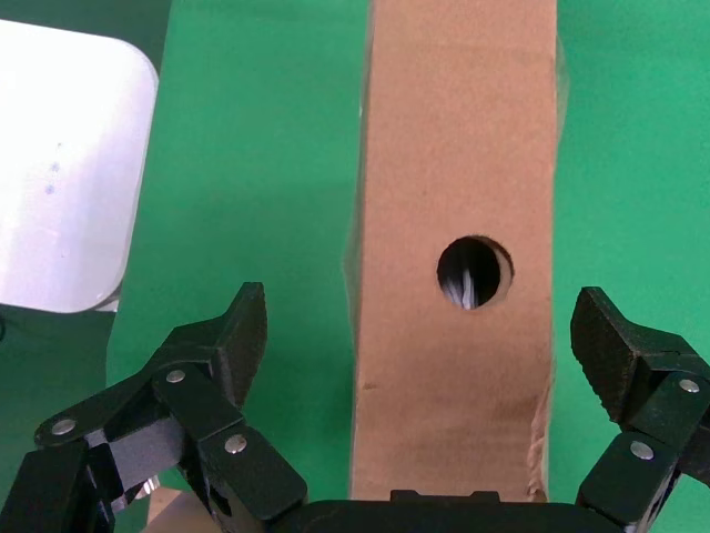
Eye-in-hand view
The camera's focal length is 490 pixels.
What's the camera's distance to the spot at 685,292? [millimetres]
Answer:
359 mm
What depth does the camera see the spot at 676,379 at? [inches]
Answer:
3.9 in
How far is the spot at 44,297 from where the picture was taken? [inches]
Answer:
33.8 in
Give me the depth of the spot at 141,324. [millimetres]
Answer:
404 mm
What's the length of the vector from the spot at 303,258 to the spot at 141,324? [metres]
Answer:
0.142 m
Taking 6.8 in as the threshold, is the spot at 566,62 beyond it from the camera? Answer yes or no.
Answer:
Yes
